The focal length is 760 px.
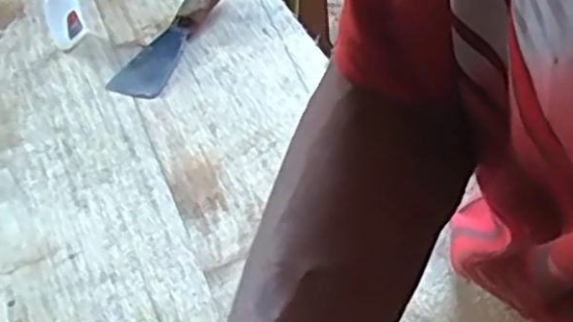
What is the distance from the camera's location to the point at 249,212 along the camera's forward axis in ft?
1.68

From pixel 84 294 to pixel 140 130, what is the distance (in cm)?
15.4

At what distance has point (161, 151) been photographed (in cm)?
56.6

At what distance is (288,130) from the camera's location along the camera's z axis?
57.1 centimetres

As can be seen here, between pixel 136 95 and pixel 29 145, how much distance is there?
0.09 meters

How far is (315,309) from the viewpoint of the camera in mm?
321

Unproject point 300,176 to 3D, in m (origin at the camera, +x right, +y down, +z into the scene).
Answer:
(0.006, 0.007, 0.339)

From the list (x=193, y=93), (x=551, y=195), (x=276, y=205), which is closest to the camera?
(x=551, y=195)

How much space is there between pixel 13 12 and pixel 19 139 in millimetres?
203

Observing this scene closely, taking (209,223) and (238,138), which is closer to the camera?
(209,223)

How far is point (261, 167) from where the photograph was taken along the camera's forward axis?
1.768 ft

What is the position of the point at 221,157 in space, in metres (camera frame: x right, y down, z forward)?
(-0.046, -0.003, 0.553)

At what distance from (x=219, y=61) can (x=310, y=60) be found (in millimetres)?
77

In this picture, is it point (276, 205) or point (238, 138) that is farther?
point (238, 138)

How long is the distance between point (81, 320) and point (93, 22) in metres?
0.34

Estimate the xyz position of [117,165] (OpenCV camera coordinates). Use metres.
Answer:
(-0.121, 0.003, 0.558)

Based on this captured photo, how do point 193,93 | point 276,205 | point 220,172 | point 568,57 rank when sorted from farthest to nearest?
point 193,93, point 220,172, point 276,205, point 568,57

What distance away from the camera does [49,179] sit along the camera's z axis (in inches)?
21.77

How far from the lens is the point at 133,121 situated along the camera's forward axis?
59.6 centimetres

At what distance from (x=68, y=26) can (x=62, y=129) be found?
119 mm

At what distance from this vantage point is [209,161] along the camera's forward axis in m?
0.55

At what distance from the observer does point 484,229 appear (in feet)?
1.48
